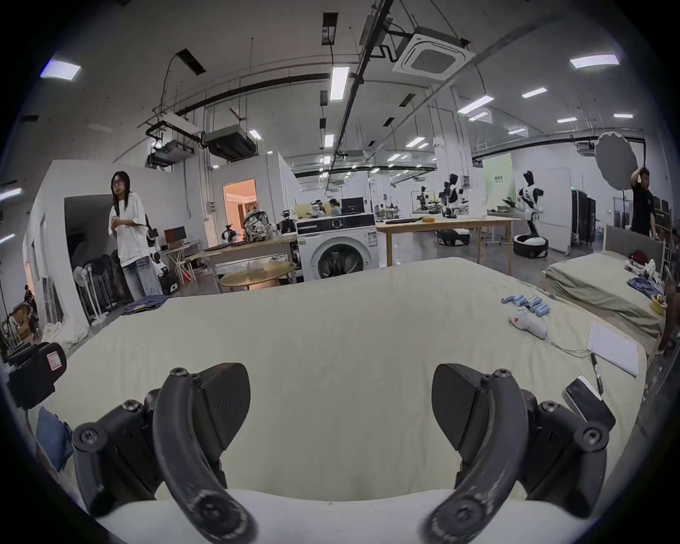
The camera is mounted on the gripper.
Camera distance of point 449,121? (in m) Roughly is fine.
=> Approximately 4.79 meters.
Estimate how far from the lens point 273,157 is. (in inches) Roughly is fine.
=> That's 216 inches.
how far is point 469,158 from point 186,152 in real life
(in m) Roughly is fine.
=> 8.76 meters or so.
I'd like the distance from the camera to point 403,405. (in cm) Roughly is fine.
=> It's 29 centimeters away.
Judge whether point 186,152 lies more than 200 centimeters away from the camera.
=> yes
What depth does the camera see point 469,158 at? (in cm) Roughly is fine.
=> Looks like 511 centimeters.
